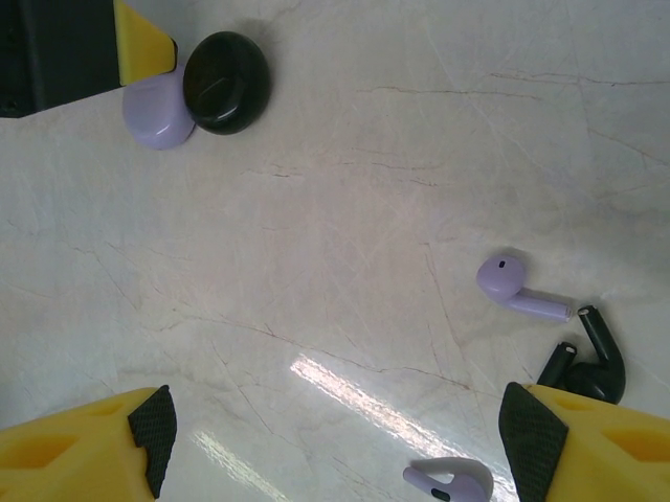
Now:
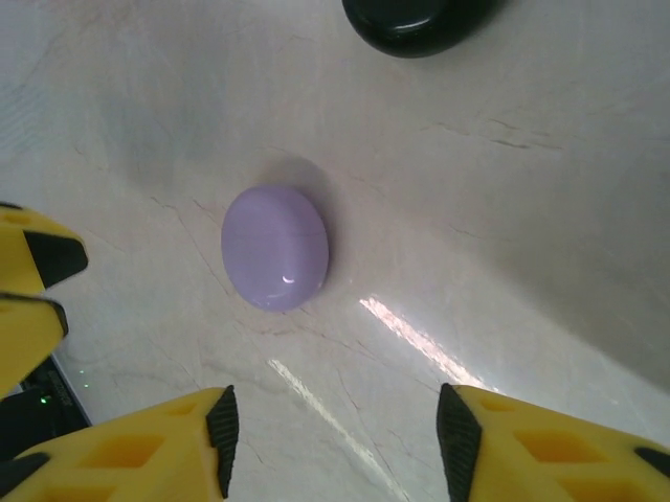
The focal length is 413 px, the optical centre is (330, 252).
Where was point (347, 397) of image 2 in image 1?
[218, 358]
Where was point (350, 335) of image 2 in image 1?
[215, 312]
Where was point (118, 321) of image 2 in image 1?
[45, 361]
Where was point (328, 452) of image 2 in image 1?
[210, 406]
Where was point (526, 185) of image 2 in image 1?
[290, 196]
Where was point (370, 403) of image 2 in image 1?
[232, 356]
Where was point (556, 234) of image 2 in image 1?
[307, 220]
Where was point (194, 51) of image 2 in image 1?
[106, 140]
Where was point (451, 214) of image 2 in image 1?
[260, 220]
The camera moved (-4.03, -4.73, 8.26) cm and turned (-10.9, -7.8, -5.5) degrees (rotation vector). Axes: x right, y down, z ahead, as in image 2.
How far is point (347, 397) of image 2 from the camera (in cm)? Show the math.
Same point in image 1: (218, 358)
Lens distortion: small
Without the rotation = (218, 358) rotated by (10.9, 7.8, 5.5) degrees = (273, 268)
Shift in y = 268 − 397 = -129 px
Pixels from centre = 268 − 252 = 16 px
Depth = (focal length × move down − pixels from centre × move ahead) / shift = (413 × (-4.73) − 16 × 8.26) / (-129) = (-1953.49 − 132.16) / (-129) = -2085.65 / (-129) = 16.2 cm
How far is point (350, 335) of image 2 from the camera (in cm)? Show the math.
Same point in image 1: (215, 312)
Lens distortion: small
Without the rotation = (215, 312) rotated by (10.9, 7.8, 5.5) degrees = (273, 224)
Shift in y = 224 − 335 = -111 px
Pixels from centre = 224 − 252 = -28 px
Depth = (focal length × move down − pixels from centre × move ahead) / shift = (413 × (-4.73) − (-28) × 8.26) / (-111) = (-1953.49 − (-231.28)) / (-111) = -1722.21 / (-111) = 15.5 cm
